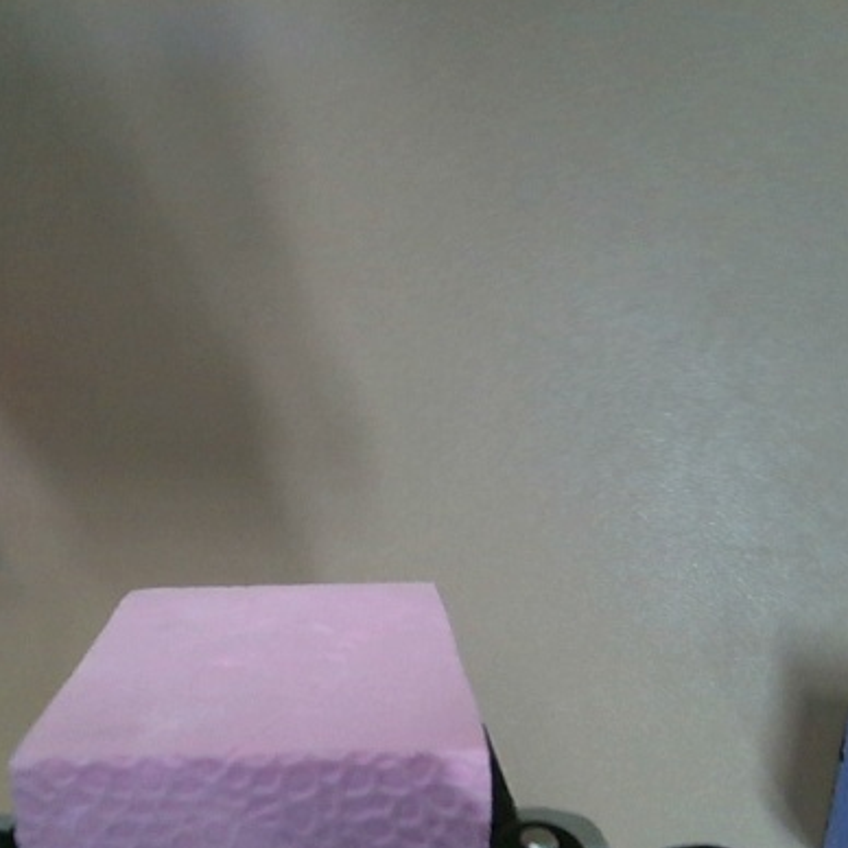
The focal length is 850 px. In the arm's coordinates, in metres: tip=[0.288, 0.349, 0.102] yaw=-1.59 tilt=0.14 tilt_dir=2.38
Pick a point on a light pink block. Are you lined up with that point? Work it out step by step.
Light pink block: pixel (252, 783)
Going straight down, the gripper lands at: (331, 561)
Offset right in the image ≈ 0.004 m
Offset up in the image ≈ 0.029 m (measured in the arm's xy plane; from this camera angle, the point appears below the landing spot)
Image right, in the arm's axes = (cos(yaw), sin(yaw)) = (cos(-1.59), sin(-1.59)) = (-0.019, -1.000)
Image up, in the arm's axes = (-sin(yaw), cos(yaw)) = (1.000, -0.019)
Move = offset right × image right + offset up × image up = 0.004 × (-0.019, -1.000) + 0.029 × (1.000, -0.019) = (0.029, -0.005) m
Target = tip + move = (0.288, 0.349) + (0.029, -0.005) = (0.317, 0.344) m
Distance to move = √(0.029² + (-0.005)²) = 0.029 m
Lined up (within 0.02 m)? 0.029 ≥ 0.02, so no
